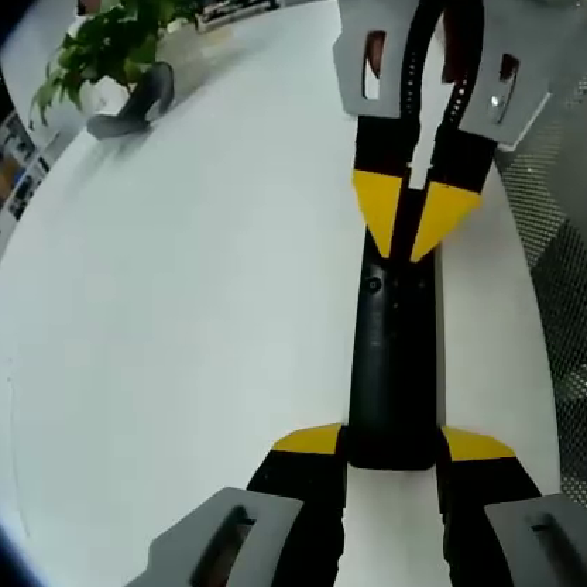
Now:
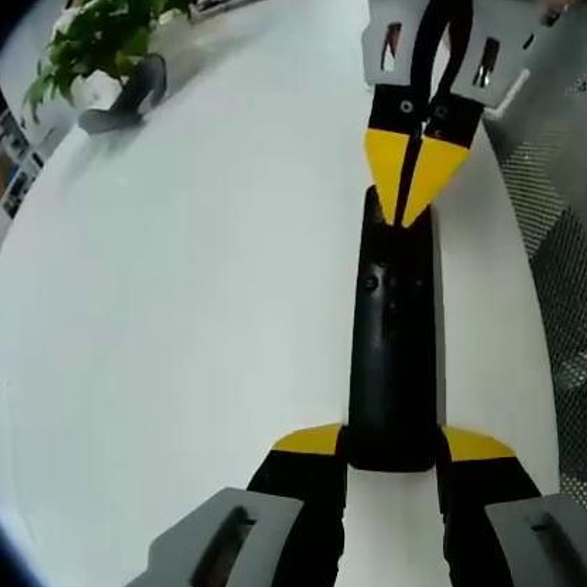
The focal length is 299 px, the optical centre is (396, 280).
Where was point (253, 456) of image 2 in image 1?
[254, 457]
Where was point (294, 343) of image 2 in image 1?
[297, 345]
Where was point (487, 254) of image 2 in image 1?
[486, 259]
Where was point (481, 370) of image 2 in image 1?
[481, 371]
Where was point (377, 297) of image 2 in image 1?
[379, 298]
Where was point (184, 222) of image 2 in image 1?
[190, 228]
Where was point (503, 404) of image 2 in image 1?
[502, 405]
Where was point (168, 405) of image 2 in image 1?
[171, 405]
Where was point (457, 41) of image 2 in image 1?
moved
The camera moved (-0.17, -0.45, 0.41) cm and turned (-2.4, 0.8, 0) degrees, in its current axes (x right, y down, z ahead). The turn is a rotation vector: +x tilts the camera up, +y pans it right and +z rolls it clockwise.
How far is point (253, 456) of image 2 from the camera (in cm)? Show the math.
Match in image 1: (254, 457)
Lens distortion: too large to triangulate
Depth by eye: about 11.4 cm
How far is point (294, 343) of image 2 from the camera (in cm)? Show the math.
Match in image 1: (297, 345)
Lens distortion: too large to triangulate
Depth by eye: about 14.0 cm
